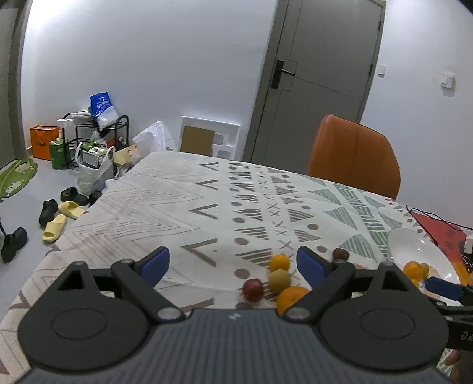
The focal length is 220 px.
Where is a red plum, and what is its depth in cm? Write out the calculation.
Location: (253, 289)
Edges: (241, 291), (264, 289)
Apparent span = √((264 - 241)² + (291 - 289)²) = 23 px
Real span ≈ 2.3 cm
Distance from the camera = focal length × real span / apparent span = 220 × 2.3 / 23 = 22.0 cm
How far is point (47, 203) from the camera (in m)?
1.120
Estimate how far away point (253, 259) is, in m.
0.266
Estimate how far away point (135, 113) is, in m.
1.603
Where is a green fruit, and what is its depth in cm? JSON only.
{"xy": [278, 279], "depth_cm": 22.8}
